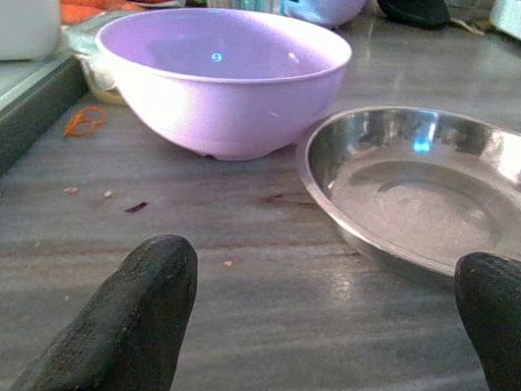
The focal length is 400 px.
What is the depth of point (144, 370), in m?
0.07
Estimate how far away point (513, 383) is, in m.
0.07
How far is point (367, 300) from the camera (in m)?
0.16
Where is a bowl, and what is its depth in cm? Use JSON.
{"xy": [230, 84], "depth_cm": 17.3}
